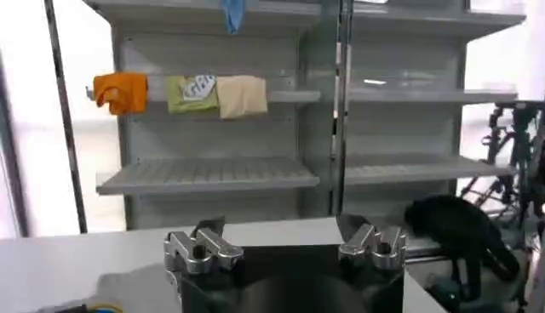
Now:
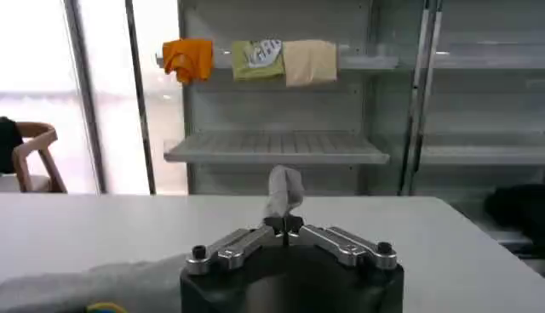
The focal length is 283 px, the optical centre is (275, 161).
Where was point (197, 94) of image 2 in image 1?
[133, 125]
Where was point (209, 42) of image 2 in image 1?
[143, 76]
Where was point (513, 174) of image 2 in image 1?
[426, 188]
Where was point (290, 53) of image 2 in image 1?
[224, 87]
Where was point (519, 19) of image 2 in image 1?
[416, 61]
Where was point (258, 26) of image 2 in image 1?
[194, 60]
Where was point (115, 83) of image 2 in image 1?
[39, 116]
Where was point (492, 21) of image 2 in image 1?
[397, 61]
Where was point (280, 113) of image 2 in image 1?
[219, 141]
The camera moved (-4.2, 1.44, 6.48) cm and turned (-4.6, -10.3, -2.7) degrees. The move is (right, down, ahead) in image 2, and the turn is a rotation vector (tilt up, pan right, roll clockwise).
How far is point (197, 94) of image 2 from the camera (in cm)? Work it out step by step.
Match in image 1: (133, 125)
Lens distortion: small
With the camera's turn undone = (133, 125) rotated by (4.6, 10.3, 2.7) degrees = (193, 100)
Disparity in y = 100 − 94 = 6 px, too small to triangulate
Depth ≈ 143.7 cm
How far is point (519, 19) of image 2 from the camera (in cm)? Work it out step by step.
Match in image 1: (416, 61)
Lens distortion: small
With the camera's turn undone = (416, 61) rotated by (4.6, 10.3, 2.7) degrees = (499, 30)
Disparity in x = 499 − 519 = -20 px
Pixels from centre = 499 − 275 = 224 px
Depth = (focal length × move right − pixels from centre × move ahead) ÷ disparity = (283 × (-4.2) − 224 × 6.48) ÷ (-20) = (-1188.6 − 1451.52) ÷ (-20) = -2640.12 ÷ (-20) = 132.0 cm
